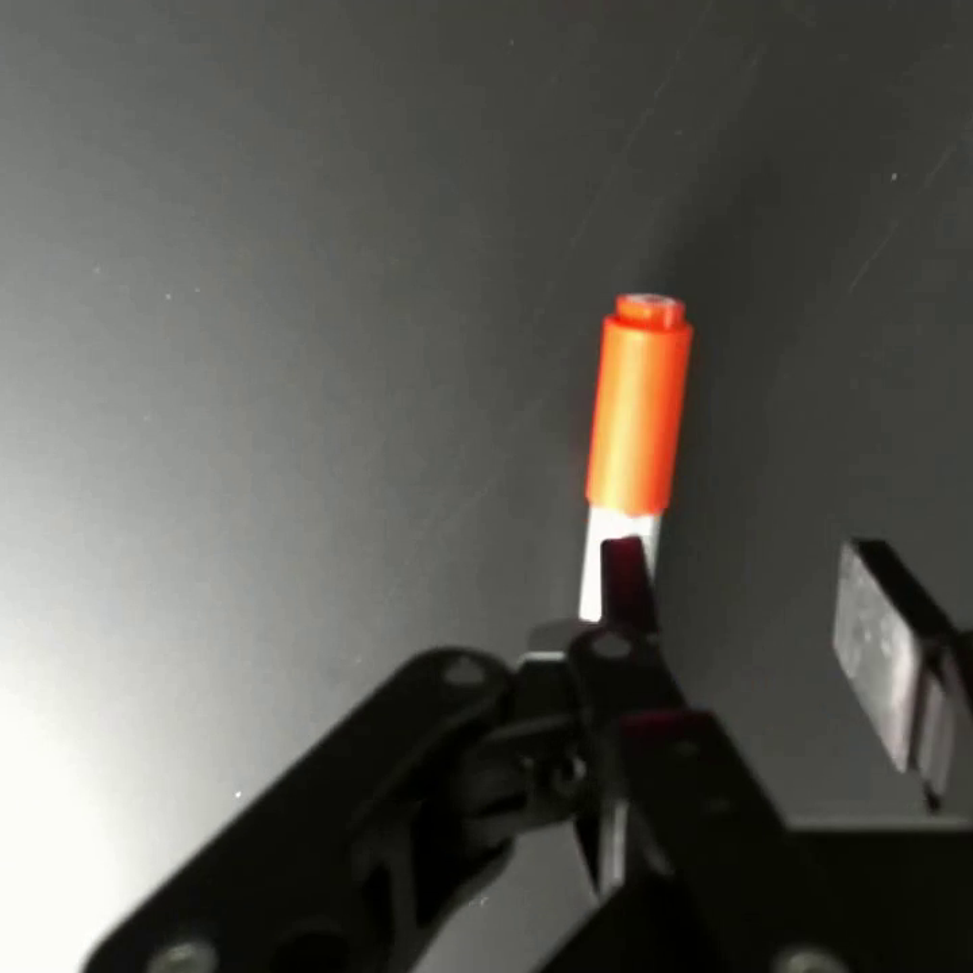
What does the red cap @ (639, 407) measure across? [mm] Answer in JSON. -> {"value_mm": 19}
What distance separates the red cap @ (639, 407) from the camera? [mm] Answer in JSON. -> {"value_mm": 223}
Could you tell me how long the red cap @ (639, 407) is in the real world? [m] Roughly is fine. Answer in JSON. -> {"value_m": 0.05}
